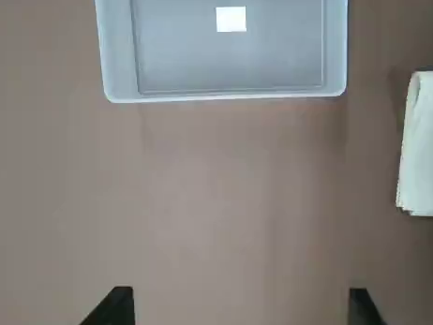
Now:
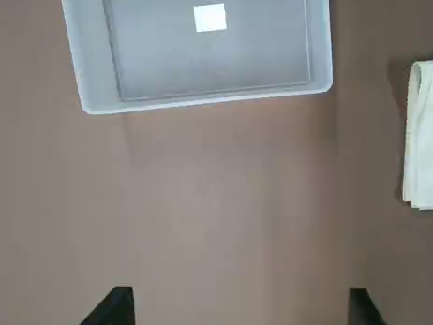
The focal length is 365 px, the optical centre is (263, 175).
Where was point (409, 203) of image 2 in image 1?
[401, 208]
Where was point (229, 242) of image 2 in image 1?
[232, 234]
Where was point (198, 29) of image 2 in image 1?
[218, 29]
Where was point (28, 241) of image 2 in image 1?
[36, 221]
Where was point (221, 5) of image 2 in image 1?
[243, 8]
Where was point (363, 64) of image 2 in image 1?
[371, 73]
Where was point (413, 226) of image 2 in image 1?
[408, 229]
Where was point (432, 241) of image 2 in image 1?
[424, 245]
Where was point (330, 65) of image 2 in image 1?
[342, 71]
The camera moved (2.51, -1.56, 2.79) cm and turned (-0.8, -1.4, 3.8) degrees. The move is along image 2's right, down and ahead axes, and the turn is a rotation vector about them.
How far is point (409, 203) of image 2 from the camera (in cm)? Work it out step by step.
Same point in image 1: (401, 208)
Lens distortion: small
With the camera's turn undone = (401, 208) rotated by (0.8, 1.4, -3.8) degrees = (413, 194)
Parallax in y = 194 - 203 = -9 px, too small to triangulate
Depth ≈ 58.9 cm
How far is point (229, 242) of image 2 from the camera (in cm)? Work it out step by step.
Same point in image 1: (232, 234)
Lens distortion: small
With the camera's turn undone = (232, 234) rotated by (0.8, 1.4, -3.8) degrees = (245, 230)
Parallax in x = 245 - 229 = 16 px
Pixels from centre = 245 - 263 = -18 px
Depth = (focal length * move right - pixels from centre * move ahead) / parallax = (365 * 2.51 - (-18) * 2.79) / 16 = (916.15 - (-50.22)) / 16 = 966.37 / 16 = 60.4 cm
